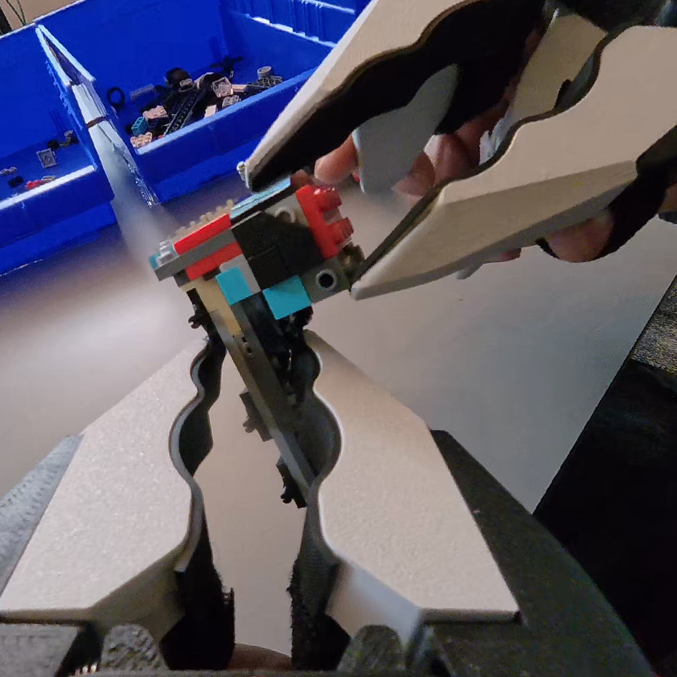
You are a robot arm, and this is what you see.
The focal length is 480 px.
What's the distance from my viewpoint to the half-built lego model @ (256, 258)?
11.1 centimetres

Please determine how far apart the half-built lego model @ (256, 258) and the point at (368, 576) are.
7.2 centimetres

What distance is the point at (628, 591) from the camera at?
24.4 centimetres

